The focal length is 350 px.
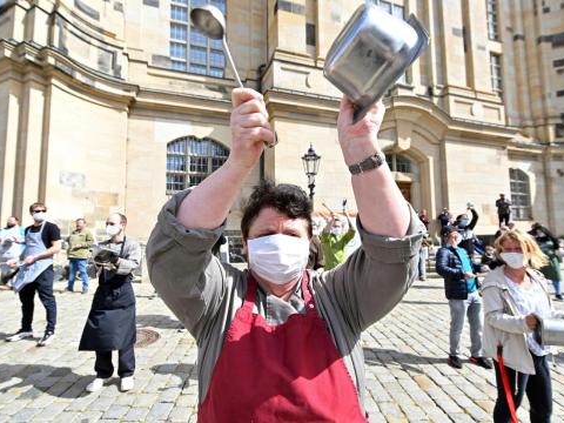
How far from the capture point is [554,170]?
20.2 metres

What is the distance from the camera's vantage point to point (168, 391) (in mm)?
3541

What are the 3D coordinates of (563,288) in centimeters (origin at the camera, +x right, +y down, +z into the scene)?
(769, 211, 967)

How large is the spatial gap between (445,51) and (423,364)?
1763 centimetres

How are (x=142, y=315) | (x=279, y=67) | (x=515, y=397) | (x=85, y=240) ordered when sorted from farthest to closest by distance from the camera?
1. (x=279, y=67)
2. (x=85, y=240)
3. (x=142, y=315)
4. (x=515, y=397)

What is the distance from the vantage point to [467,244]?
6713 mm

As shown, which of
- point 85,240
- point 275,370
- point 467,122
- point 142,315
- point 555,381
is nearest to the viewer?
point 275,370

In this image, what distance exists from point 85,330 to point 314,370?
3.33 meters

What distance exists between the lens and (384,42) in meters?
0.91

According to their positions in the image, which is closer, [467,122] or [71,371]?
[71,371]

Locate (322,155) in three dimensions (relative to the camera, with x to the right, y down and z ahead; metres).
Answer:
(1.57, -2.17, 13.66)

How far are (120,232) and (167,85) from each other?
11.8 meters

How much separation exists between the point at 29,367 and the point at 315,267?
385 centimetres

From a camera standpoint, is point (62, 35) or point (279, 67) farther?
point (279, 67)

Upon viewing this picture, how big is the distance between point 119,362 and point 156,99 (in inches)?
472

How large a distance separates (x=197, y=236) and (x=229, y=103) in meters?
14.4

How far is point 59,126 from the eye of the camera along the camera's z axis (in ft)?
35.9

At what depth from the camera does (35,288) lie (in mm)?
5161

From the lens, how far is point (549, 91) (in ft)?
68.6

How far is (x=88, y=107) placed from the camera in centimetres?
1199

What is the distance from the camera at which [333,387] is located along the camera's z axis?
1130 millimetres

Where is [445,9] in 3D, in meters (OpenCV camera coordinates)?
(8.23, -10.12, 17.71)

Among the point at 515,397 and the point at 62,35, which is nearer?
the point at 515,397
